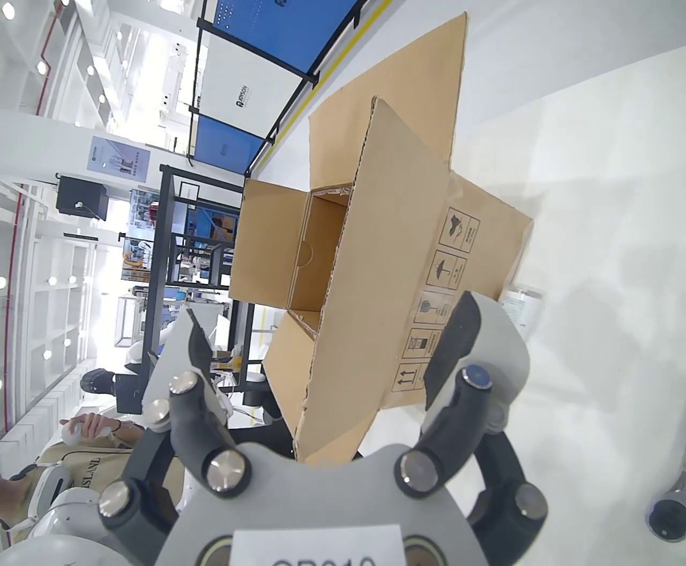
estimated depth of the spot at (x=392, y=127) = 14.3 centimetres
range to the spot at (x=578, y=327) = 24.8 centimetres
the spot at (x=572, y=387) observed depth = 24.8 centimetres
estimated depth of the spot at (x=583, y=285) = 24.7 centimetres
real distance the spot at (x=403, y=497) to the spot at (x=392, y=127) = 16.0 centimetres
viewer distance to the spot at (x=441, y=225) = 22.4 centimetres
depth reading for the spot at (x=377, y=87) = 27.3 centimetres
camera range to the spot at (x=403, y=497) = 5.3 centimetres
